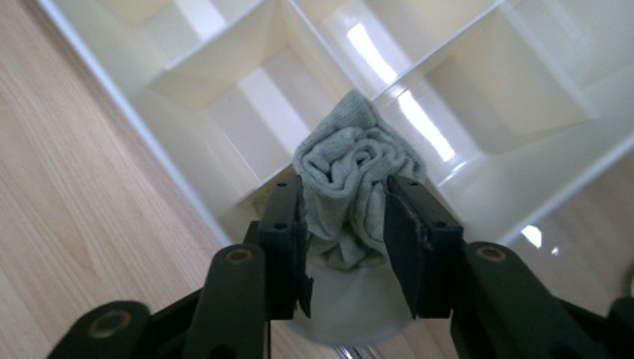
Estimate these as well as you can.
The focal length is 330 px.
distance from camera to the spot at (411, 24) (centimetres):
17
depth order the spot at (138, 163) vs the spot at (477, 50) - farther:
spot at (138, 163)
the spot at (213, 156) depth (centimetres):
17
3D distance between the spot at (607, 295) and the spot at (586, 192) (centimetres):
5
the spot at (586, 192) camera range (centimetres):
17
the spot at (628, 178) range from camera (centimetres):
17
